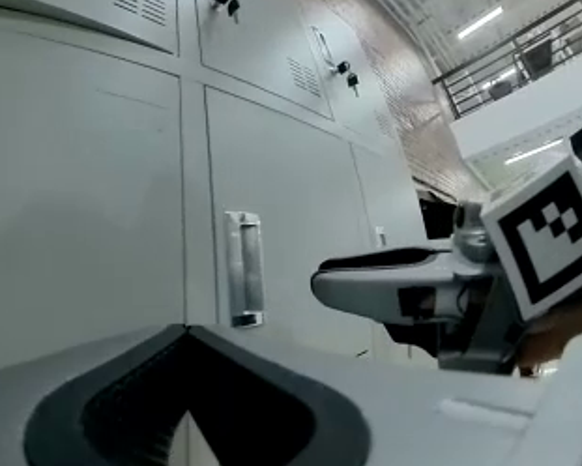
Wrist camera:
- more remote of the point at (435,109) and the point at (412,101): The point at (435,109)
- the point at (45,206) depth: 13.9 centimetres
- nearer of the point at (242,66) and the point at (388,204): The point at (242,66)
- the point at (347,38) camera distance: 70.0 centimetres
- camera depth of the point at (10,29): 11.4 centimetres
